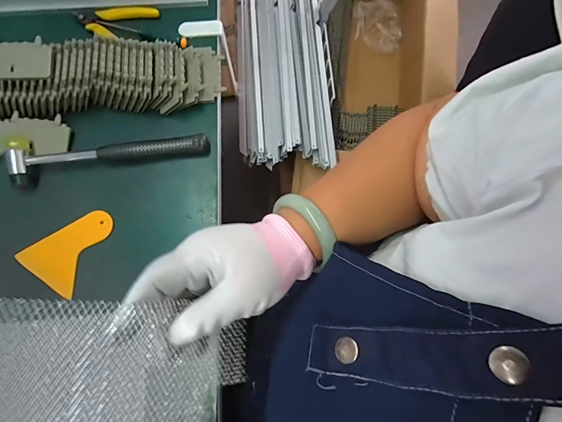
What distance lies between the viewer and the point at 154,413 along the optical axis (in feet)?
0.669

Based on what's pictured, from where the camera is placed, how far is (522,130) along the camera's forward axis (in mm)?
156

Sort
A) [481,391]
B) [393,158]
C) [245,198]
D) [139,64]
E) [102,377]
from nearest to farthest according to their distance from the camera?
[481,391] → [102,377] → [393,158] → [139,64] → [245,198]

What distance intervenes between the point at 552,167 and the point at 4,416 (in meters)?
0.286

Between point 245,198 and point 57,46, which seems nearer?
point 57,46

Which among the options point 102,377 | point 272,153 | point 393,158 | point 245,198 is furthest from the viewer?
point 245,198

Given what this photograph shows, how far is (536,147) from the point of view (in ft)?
0.489

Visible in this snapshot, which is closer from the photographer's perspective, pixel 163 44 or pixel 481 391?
pixel 481 391

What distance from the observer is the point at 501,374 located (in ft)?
0.442

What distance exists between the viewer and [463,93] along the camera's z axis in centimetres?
22.2

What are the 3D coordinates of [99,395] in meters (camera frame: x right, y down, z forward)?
(-0.103, 0.104, 0.184)

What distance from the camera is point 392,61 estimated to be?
0.927 m

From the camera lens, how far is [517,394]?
0.131 m

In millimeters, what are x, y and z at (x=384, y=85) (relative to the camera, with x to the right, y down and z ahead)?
(291, -351, 911)

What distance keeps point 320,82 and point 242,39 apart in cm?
17.9

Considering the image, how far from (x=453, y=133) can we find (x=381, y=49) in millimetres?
828

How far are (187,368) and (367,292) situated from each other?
0.438ft

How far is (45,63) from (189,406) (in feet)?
1.401

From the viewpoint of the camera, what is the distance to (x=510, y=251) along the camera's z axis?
15.3 cm

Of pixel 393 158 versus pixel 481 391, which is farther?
pixel 393 158

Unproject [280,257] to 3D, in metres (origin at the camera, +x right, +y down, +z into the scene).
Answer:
(-0.001, 0.033, 0.231)

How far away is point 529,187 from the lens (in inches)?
5.95

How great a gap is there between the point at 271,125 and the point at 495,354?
1.694 ft
